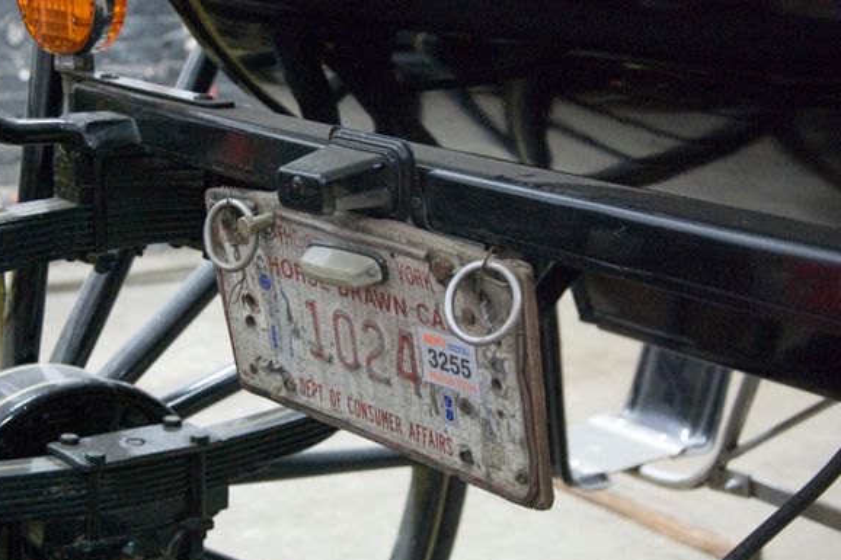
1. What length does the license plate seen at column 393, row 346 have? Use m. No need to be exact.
0.3 meters
